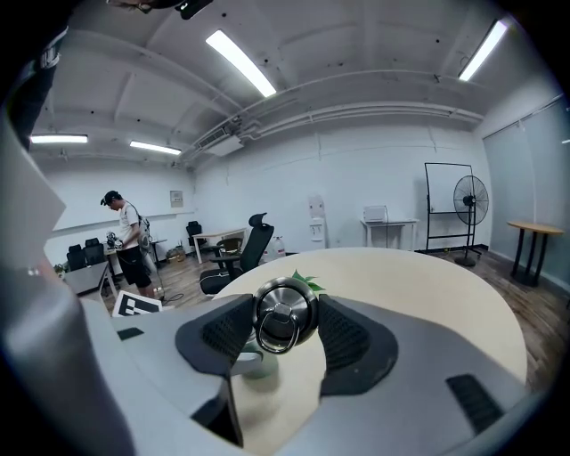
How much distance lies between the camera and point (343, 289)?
0.415 meters

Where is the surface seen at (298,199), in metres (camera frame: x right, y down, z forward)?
(0.263, -0.631, 2.739)

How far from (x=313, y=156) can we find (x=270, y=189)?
1.175 m

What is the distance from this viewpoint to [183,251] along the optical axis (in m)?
3.478

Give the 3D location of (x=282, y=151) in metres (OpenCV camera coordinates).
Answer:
(-0.073, -1.714, 2.727)

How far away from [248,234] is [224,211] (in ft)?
3.291

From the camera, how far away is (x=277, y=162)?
2807mm

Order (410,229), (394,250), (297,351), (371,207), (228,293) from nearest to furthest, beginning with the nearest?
(297,351) → (228,293) → (394,250) → (371,207) → (410,229)

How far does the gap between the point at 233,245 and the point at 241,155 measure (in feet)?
7.626

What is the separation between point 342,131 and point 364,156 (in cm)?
67.8

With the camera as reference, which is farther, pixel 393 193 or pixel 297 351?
pixel 393 193

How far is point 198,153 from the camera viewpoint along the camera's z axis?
2.943 meters

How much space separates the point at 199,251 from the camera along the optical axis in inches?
116.26

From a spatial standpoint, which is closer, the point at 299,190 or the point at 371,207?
the point at 371,207

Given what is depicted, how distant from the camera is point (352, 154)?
2.226m

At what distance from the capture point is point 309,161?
8.370 ft

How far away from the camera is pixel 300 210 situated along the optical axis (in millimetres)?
2759

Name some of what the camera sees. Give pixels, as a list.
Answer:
- lid [283,312]
